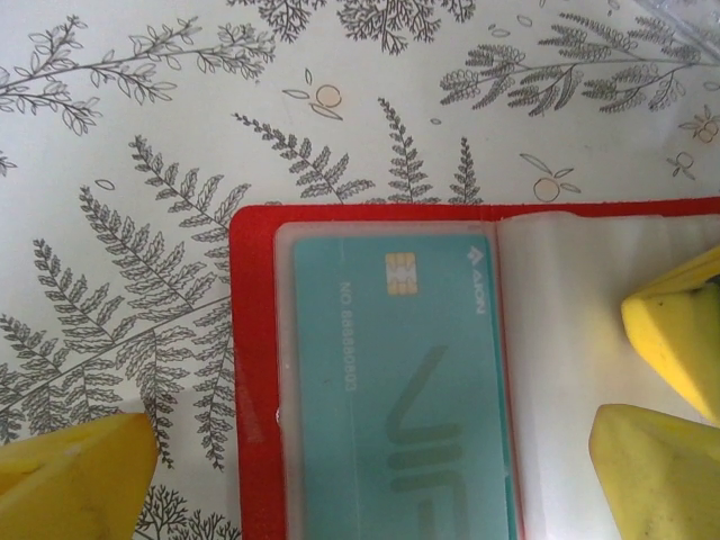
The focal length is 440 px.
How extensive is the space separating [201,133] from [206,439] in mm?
85

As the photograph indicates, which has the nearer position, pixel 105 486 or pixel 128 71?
pixel 105 486

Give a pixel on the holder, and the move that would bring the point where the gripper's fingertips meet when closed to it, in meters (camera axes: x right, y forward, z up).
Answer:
[253,371], offset (-0.030, 0.019, 0.008)

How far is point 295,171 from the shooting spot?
0.127m

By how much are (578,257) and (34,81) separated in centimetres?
16.2

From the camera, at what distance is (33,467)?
2.79 inches

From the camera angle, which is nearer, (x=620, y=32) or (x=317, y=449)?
(x=317, y=449)

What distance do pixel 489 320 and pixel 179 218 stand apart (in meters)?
0.090

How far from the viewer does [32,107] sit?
120 millimetres

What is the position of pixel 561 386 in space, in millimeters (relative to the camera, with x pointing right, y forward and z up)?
(55, 121, -32)

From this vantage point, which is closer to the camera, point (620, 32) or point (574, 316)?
point (574, 316)

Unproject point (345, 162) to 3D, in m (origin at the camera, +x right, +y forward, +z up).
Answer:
(-0.005, 0.130, 0.032)

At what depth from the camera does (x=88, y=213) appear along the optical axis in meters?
0.118

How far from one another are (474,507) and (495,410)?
2.5cm

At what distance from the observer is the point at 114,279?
117 millimetres

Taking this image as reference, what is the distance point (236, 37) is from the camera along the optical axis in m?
0.130

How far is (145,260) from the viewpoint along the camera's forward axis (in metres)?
0.118

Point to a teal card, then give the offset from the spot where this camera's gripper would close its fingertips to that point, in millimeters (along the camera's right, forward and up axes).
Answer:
(399, 394), offset (7, 18, 3)

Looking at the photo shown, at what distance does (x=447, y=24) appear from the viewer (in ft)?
0.461
